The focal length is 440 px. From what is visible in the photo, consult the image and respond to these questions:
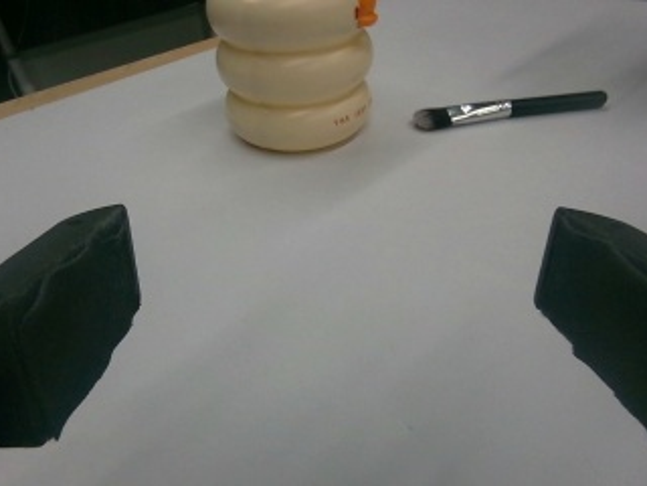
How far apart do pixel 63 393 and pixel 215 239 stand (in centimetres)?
16.6

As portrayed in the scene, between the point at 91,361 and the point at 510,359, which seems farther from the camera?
the point at 510,359

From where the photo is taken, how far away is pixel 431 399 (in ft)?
0.525

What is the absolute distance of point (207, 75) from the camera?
1.367 feet

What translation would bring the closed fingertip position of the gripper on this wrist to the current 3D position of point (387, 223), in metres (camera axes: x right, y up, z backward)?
(0.028, 0.012, -0.124)

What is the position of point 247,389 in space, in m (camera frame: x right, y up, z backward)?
(-0.029, -0.055, -0.164)

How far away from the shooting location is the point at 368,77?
39.3 centimetres

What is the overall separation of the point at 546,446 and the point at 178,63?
0.451 meters

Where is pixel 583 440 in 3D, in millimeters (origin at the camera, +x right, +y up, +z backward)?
(86, -65, -147)

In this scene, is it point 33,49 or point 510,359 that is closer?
point 510,359

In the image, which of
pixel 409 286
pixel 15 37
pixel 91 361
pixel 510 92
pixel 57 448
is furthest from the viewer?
pixel 15 37

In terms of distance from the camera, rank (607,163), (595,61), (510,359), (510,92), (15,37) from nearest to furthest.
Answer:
(510,359) → (607,163) → (510,92) → (595,61) → (15,37)

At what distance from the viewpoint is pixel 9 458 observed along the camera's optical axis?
146mm

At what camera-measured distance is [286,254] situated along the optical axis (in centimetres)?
22.1

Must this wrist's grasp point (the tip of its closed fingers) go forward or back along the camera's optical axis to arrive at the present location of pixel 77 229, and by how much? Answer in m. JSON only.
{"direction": "back", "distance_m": 0.035}

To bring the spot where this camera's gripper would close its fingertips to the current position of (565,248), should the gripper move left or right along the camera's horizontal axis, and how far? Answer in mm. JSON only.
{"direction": "right", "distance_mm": 39}

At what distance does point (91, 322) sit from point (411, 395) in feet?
0.395

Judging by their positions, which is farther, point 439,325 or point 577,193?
point 577,193

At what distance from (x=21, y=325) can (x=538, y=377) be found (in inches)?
6.56

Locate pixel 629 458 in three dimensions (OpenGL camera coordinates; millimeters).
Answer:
(98, -69, -143)

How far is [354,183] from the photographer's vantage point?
0.876ft

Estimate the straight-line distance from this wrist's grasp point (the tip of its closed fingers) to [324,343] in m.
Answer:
0.078

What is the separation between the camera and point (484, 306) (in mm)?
192

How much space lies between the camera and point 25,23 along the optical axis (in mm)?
1368

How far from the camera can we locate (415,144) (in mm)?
300

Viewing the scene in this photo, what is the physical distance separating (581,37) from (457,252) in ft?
1.209

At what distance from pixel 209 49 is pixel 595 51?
41.1cm
